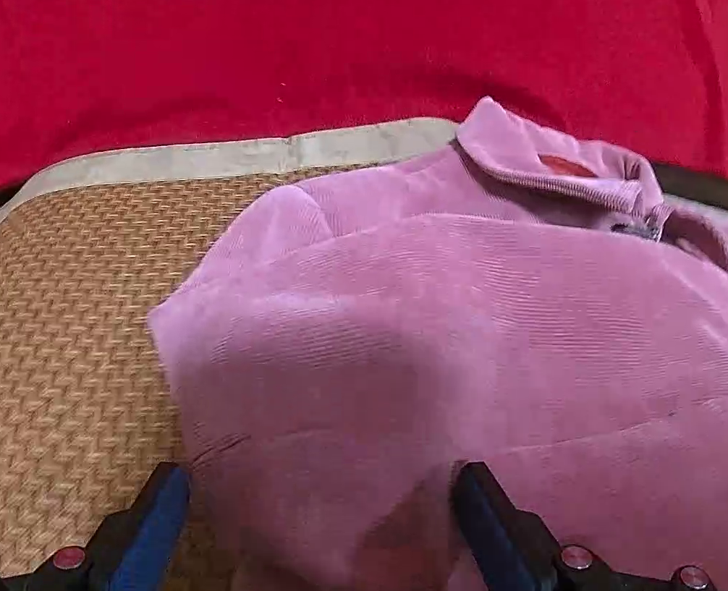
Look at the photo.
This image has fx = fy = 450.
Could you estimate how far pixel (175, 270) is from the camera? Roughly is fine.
~8 inches
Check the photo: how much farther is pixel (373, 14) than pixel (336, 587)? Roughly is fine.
~7 inches
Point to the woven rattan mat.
(17, 376)
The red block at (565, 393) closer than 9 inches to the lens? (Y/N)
No red block in view
